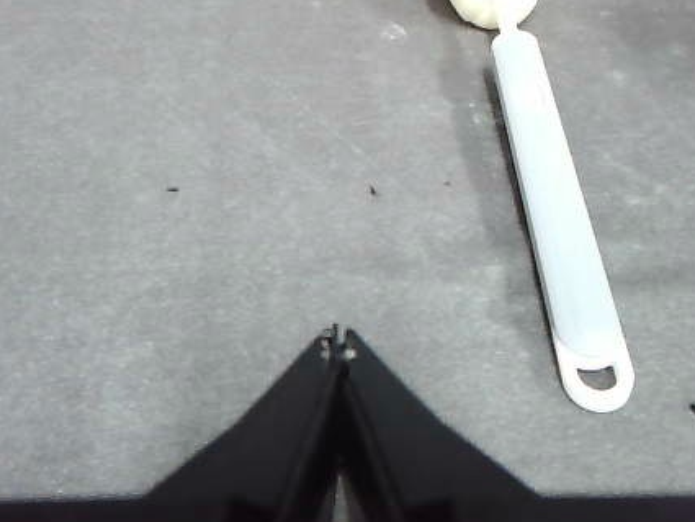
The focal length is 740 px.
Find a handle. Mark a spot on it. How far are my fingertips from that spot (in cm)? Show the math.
Where the fingertips would meet: at (337, 355), depth: about 13.3 cm
Handle: at (581, 310), depth: about 21.8 cm
Forward = object depth - fingertip depth = 21.8 - 13.3 = 8.5 cm
Right of the fingertips: about 7.2 cm
Down from the fingertips: about 0.4 cm
Total distance = sqrt(forward^2 + right^2 + down^2) = sqrt(8.5^2 + 7.2^2 + 0.4^2) = 11.1 cm
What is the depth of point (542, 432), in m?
0.20
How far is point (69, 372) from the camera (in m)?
0.21
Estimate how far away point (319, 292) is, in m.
0.24
